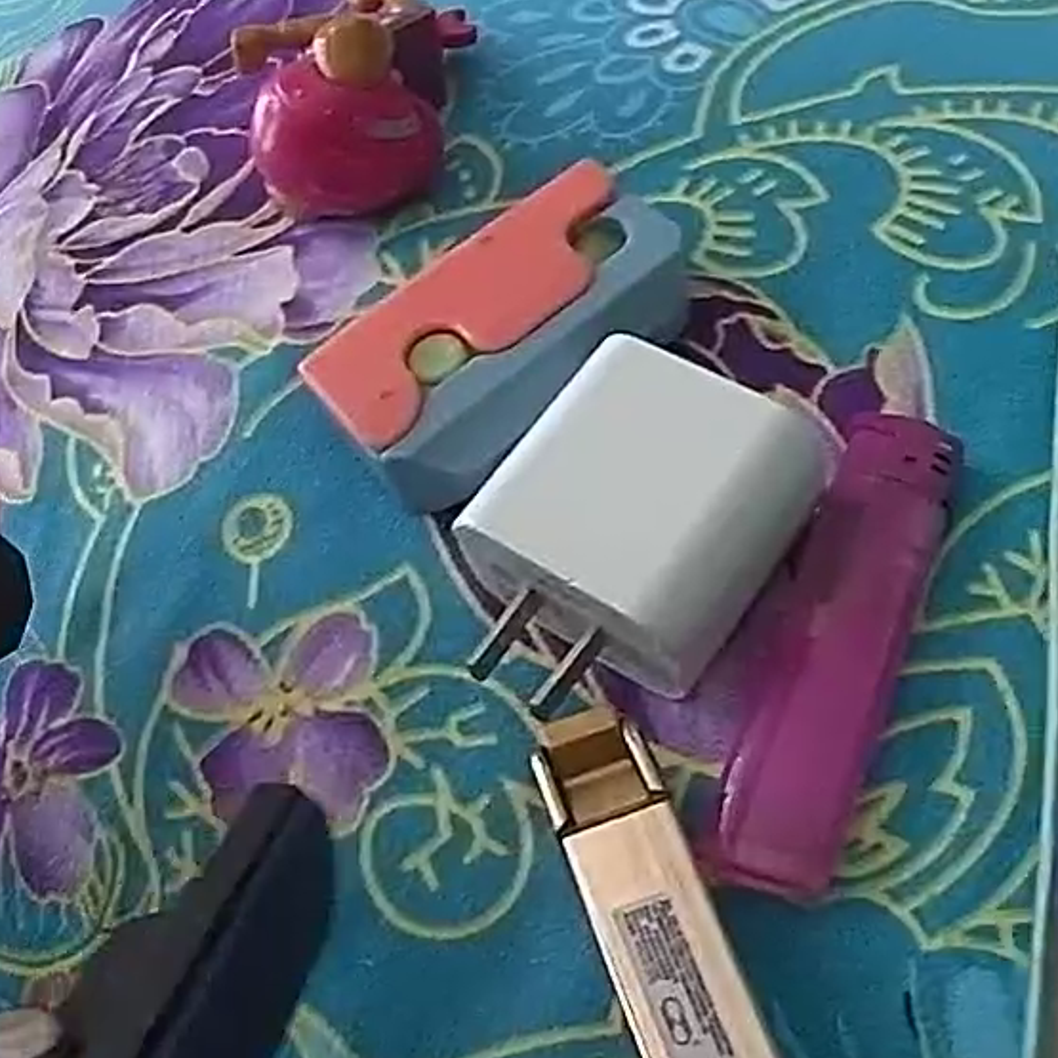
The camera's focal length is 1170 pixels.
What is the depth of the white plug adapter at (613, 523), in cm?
17.9
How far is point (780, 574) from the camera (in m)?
0.19
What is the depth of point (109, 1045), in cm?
6.8
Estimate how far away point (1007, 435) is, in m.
0.20
